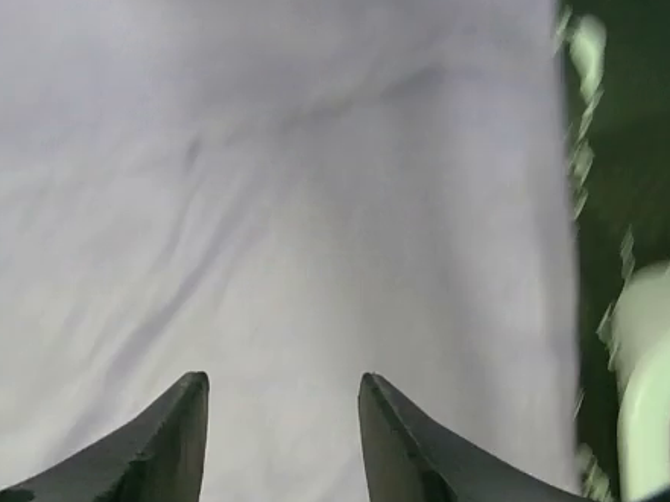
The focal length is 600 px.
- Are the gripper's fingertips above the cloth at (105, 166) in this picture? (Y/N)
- N
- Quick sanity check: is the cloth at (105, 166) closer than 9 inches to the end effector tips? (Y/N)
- Y
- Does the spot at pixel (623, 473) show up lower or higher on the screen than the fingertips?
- lower
